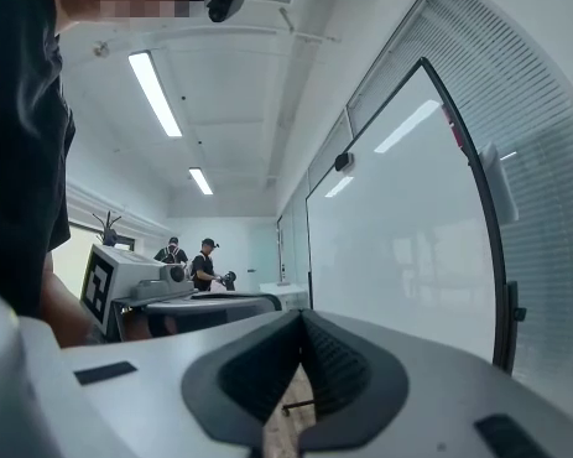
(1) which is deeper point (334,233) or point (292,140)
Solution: point (292,140)
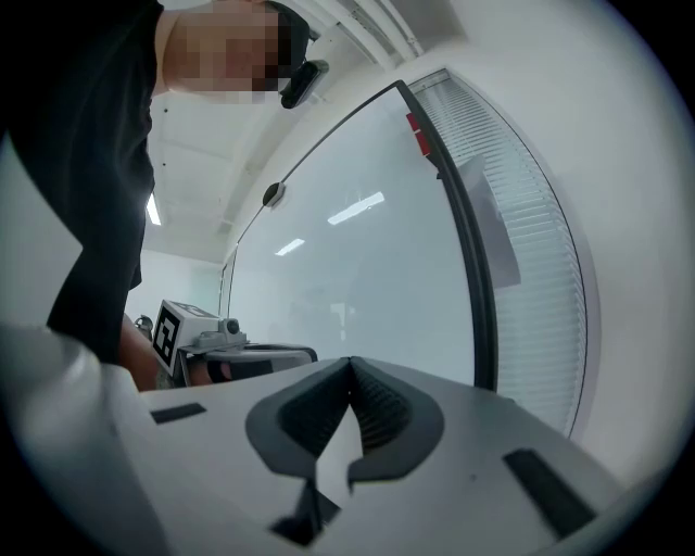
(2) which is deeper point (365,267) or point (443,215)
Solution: point (365,267)
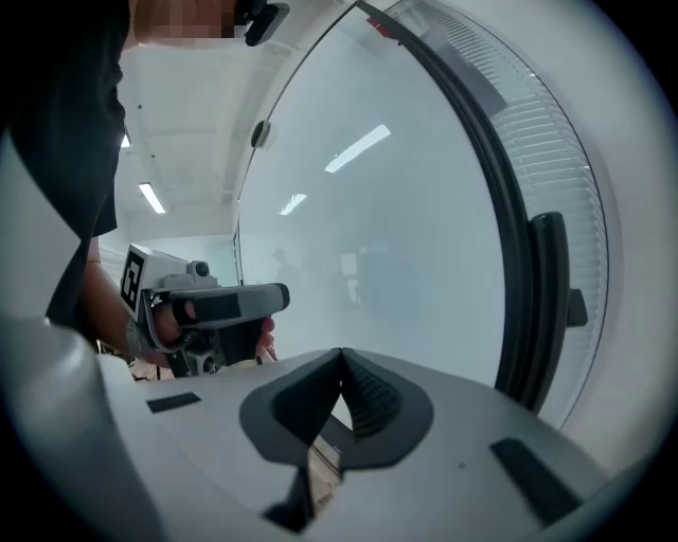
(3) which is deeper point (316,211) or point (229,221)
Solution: point (229,221)
